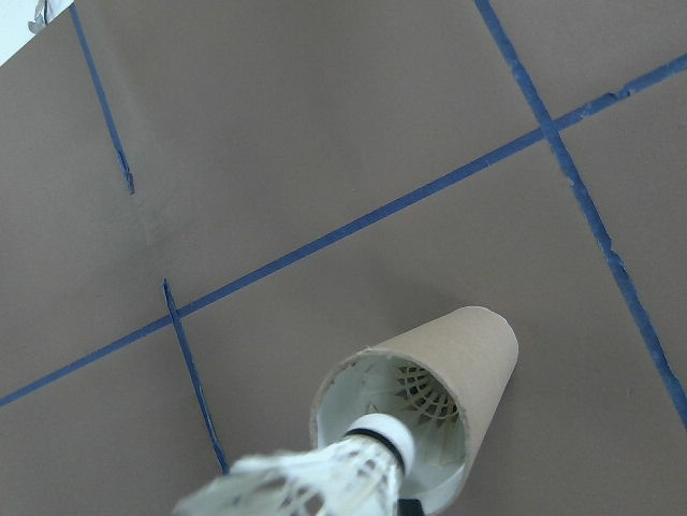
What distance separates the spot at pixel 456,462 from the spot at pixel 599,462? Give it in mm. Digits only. 219
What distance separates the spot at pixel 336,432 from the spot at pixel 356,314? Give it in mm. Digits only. 231
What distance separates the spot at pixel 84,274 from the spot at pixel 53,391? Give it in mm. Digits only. 150
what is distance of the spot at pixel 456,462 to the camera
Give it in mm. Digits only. 218
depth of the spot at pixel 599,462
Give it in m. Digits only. 0.375
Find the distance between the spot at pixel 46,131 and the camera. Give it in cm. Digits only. 61.1
